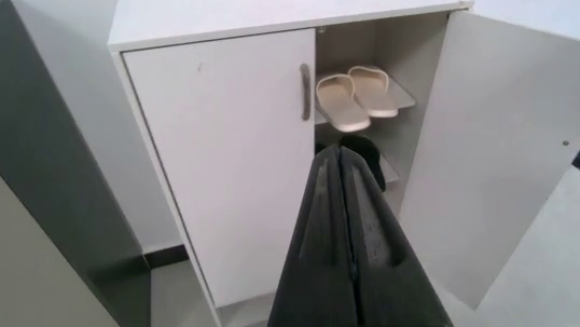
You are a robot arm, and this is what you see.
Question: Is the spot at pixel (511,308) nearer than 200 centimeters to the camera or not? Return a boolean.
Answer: true

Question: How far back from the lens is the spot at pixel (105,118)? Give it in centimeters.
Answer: 84.3 centimeters

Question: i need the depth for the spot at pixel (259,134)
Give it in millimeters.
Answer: 606 millimeters

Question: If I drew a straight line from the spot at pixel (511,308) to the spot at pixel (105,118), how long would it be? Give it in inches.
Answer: 48.6 inches

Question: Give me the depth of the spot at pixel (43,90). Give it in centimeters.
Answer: 70.8 centimeters

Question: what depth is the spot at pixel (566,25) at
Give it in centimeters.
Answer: 105.3 centimeters

